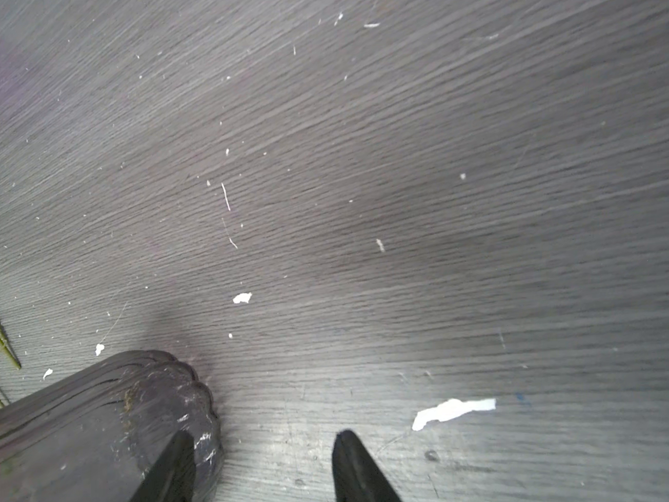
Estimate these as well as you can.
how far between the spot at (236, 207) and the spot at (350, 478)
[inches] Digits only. 5.8
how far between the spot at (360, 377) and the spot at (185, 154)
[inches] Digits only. 6.3
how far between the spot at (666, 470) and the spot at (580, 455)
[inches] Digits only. 0.9
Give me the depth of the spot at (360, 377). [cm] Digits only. 16.9
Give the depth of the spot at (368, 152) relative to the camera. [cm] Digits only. 16.8
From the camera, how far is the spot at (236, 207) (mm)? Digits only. 194
